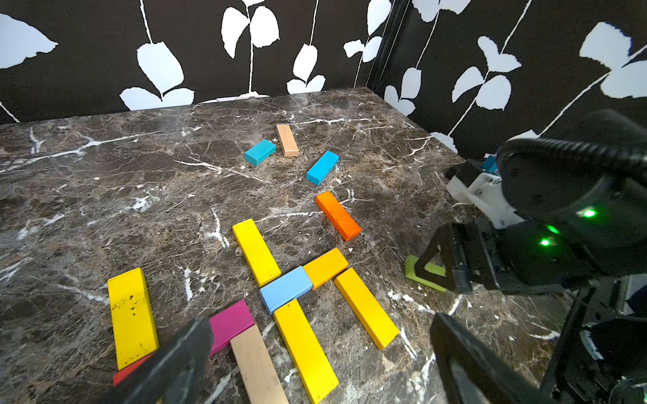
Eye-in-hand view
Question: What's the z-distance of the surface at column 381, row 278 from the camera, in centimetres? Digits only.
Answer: 33.1

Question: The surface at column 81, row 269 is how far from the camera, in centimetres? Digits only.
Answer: 25.8

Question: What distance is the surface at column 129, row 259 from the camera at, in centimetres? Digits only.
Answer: 27.6

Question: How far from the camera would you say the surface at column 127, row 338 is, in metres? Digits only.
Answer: 0.217

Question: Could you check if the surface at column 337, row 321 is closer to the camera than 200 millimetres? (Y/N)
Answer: N

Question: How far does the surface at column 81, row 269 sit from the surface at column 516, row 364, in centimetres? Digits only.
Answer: 54.0

